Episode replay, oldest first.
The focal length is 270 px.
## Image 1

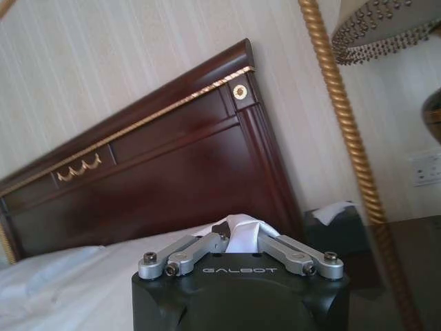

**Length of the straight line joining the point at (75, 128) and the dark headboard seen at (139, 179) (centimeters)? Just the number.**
47

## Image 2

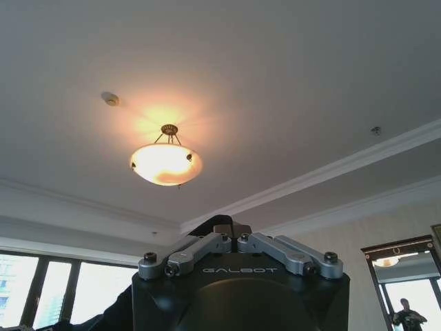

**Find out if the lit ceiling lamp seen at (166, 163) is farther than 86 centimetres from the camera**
Yes.

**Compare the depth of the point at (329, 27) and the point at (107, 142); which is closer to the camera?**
point at (329, 27)

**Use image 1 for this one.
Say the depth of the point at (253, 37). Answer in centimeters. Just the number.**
83

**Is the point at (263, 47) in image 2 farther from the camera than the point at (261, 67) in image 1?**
Yes.

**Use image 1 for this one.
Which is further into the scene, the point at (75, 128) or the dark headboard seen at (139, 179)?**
point at (75, 128)

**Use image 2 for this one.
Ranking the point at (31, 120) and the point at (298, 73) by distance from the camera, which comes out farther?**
point at (31, 120)

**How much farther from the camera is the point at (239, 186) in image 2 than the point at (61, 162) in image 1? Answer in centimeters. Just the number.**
194

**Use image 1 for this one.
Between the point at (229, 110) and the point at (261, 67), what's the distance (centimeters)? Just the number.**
17

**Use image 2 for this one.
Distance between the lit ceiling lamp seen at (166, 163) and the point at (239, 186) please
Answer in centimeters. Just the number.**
141

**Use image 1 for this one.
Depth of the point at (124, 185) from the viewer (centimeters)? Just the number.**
117

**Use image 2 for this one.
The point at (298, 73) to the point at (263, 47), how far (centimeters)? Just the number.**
34

